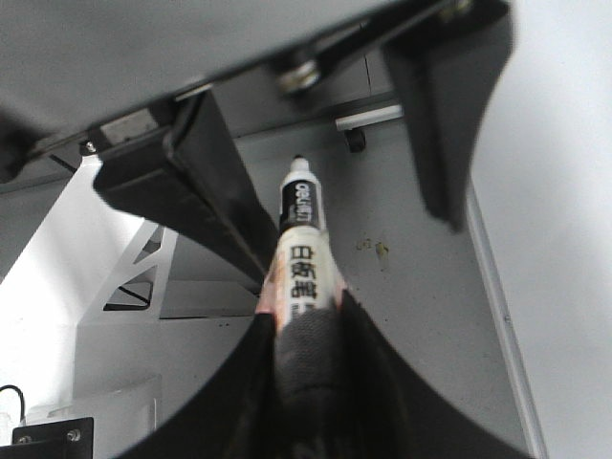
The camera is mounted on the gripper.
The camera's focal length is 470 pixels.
Between the surface at (207, 183) and the surface at (40, 326), how much farther out is the latter, in metres? -> 0.39 m
I'd like the distance from the camera to the surface at (20, 429). (Unit: metres) -> 0.37 m
How far is the surface at (586, 363) from me, looking through this camera, in metres? -> 0.32 m
Can you tell how far the surface at (513, 365) is from the camera, in metres? -> 0.37 m
Where along the depth axis is the surface at (26, 146), counting from the camera, in metres? -> 0.11 m
At what distance from the camera does the surface at (398, 269) appear, in metres? -> 1.13 m
